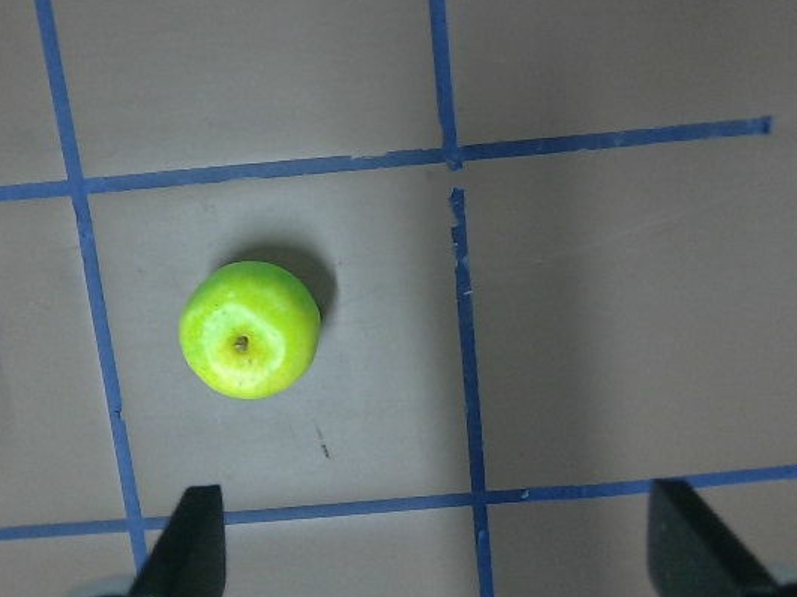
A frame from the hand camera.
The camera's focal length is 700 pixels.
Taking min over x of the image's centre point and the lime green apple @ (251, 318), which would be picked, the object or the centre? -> The object
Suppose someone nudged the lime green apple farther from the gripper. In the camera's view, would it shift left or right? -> Left
